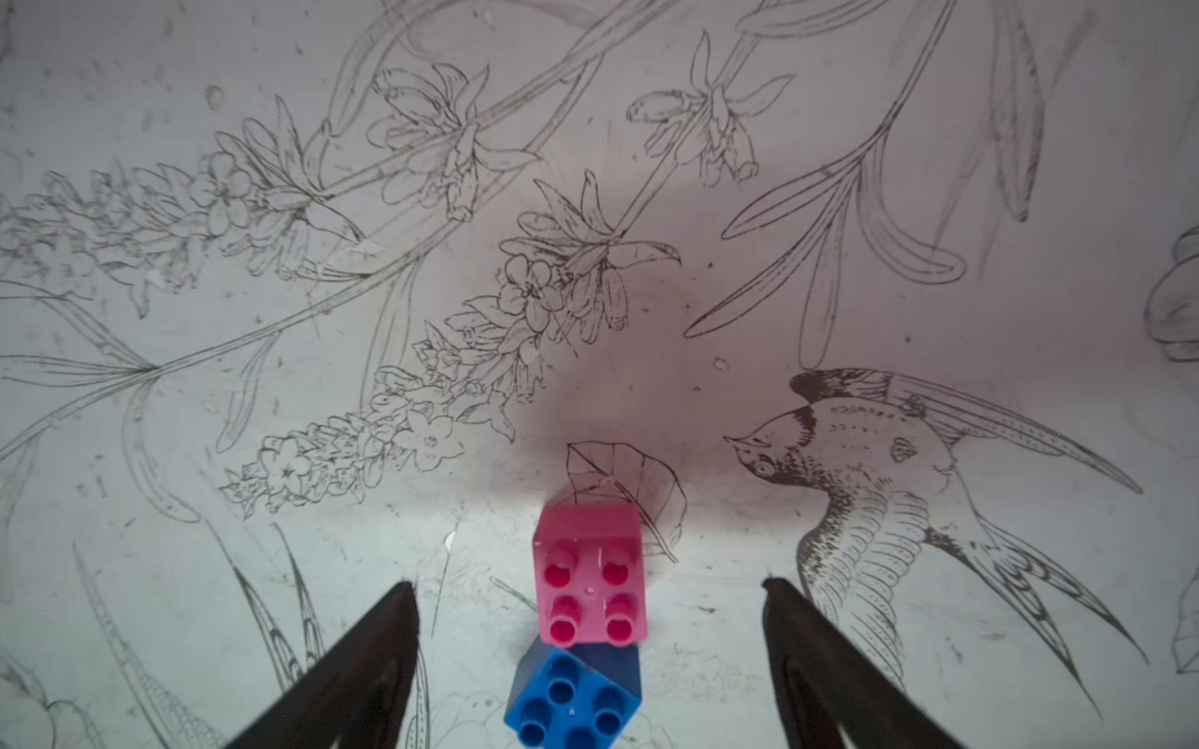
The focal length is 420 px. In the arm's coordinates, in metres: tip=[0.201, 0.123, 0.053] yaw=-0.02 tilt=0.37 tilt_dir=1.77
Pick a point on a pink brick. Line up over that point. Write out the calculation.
Pink brick: at (589, 568)
Spot straight below the gripper: (599, 545)
Offset right in the image ≈ -0.003 m
Offset up in the image ≈ -0.006 m
Image right, in the arm's axes = (cos(yaw), sin(yaw)) = (cos(-0.02), sin(-0.02)) = (1.000, -0.020)
Image up, in the arm's axes = (-sin(yaw), cos(yaw)) = (0.020, 1.000)
Move = offset right × image right + offset up × image up = -0.003 × (1.000, -0.020) + (-0.006) × (0.020, 1.000) = (-0.003, -0.006) m
Target = tip + move = (0.201, 0.123) + (-0.003, -0.006) = (0.198, 0.117) m
Distance to move = √((-0.003)² + (-0.006)²) = 0.007 m
Lined up already (within 0.02 m)? 0.007 < 0.02, so yes
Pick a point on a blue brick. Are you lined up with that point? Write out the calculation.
Blue brick: at (576, 690)
Spot straight below the gripper: (599, 545)
Offset right in the image ≈ -0.007 m
Offset up in the image ≈ -0.042 m
Image right, in the arm's axes = (cos(yaw), sin(yaw)) = (cos(-0.02), sin(-0.02)) = (1.000, -0.020)
Image up, in the arm's axes = (-sin(yaw), cos(yaw)) = (0.020, 1.000)
Move = offset right × image right + offset up × image up = -0.007 × (1.000, -0.020) + (-0.042) × (0.020, 1.000) = (-0.008, -0.042) m
Target = tip + move = (0.201, 0.123) + (-0.008, -0.042) = (0.193, 0.081) m
Distance to move = √((-0.008)² + (-0.042)²) = 0.043 m
Lined up (within 0.02 m)? 0.043 ≥ 0.02, so no
